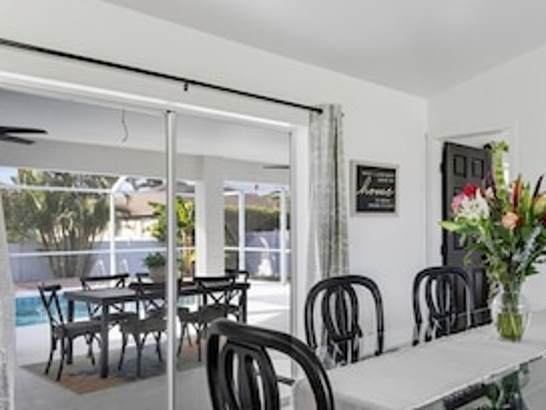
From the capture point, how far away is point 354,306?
2.84m

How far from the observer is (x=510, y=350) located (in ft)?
6.77

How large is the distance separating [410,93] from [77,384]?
336 cm

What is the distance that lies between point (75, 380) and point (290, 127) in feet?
7.30

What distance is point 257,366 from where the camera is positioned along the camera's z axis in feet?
4.38

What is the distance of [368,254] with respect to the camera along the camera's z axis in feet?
14.7

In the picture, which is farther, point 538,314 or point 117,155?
point 117,155

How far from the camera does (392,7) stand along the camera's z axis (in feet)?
11.4

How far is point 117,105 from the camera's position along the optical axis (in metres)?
3.53

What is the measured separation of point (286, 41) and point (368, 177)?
4.21 feet

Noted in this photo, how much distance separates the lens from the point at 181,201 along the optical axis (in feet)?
12.6

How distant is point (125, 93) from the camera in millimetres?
3389

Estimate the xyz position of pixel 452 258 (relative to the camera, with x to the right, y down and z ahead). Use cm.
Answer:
(168, 50, 493)

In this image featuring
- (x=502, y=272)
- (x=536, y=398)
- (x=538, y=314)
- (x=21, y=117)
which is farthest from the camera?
(x=21, y=117)

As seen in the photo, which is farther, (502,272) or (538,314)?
(538,314)

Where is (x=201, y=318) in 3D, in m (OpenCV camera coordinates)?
(-0.45, 0.80, 4.11)

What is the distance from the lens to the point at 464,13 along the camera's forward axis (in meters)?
3.53

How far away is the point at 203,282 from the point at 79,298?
0.76m

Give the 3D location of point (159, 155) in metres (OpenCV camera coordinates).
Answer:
(-0.64, -0.29, 3.72)

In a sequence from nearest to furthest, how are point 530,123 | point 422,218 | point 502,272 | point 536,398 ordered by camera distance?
point 536,398
point 502,272
point 530,123
point 422,218

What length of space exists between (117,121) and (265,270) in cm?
152

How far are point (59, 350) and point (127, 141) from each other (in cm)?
138
